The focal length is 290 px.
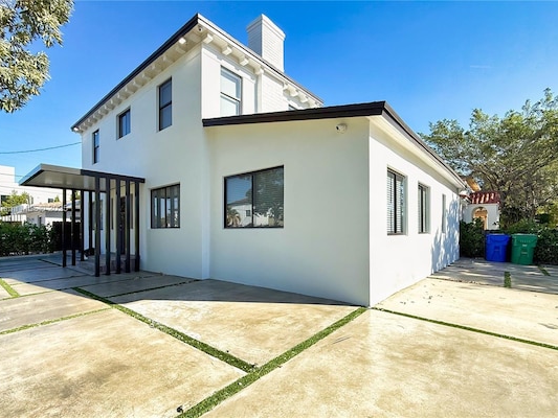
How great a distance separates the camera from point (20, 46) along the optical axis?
5.74m

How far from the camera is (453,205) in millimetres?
11512

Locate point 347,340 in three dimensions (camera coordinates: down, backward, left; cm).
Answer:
(156, -349, -80)

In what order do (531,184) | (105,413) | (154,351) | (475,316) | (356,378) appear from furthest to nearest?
1. (531,184)
2. (475,316)
3. (154,351)
4. (356,378)
5. (105,413)

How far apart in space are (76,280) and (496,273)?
11.3 meters

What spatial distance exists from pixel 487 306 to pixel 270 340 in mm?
3884

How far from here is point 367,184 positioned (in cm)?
489

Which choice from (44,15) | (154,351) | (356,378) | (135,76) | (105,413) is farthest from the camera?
(135,76)

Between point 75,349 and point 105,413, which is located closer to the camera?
point 105,413

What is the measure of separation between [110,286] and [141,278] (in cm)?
102

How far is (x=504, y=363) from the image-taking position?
9.71 feet

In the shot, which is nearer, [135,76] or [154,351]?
[154,351]

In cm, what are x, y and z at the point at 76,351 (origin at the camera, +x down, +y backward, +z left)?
(157, -312, 223)

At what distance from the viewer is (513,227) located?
12.3 metres

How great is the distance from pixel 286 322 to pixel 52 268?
9509mm

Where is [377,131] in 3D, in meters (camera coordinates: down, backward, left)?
(-1.39, -5.25, -1.74)

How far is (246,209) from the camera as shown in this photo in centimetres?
676

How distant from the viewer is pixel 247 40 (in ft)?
31.9

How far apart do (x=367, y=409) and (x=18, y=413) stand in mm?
2589

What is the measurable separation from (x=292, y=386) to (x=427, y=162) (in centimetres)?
725

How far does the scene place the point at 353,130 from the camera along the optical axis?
505 cm

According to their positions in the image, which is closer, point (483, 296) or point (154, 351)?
point (154, 351)

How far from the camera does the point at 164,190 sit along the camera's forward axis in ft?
28.0
